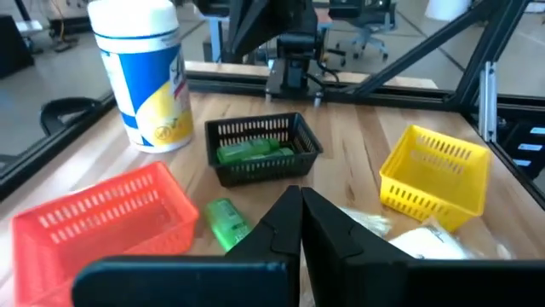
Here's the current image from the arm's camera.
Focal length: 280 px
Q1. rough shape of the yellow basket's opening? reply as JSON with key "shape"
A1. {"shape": "rectangular"}

Q2. Between the point at 136,101 and the point at 329,87, how much farther out is the latter?
A2. ~247 millimetres

Q3. Is the point at 389,104 at a shallower depth than the point at 159,18?
A3. No

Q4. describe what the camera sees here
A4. A black gripper reaches over a wooden tabletop with several small plastic baskets, green packages and a lidded canister, with office chairs in the background.

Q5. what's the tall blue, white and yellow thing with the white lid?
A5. It's a plastic canister with a printed label.

Q6. Depth ordering question: the orange bin at 94,217 in front of the point at 153,99 relative to the camera?
A6. Yes

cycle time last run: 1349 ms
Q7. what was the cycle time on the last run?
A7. The last run's cycle time was 1349 ms.

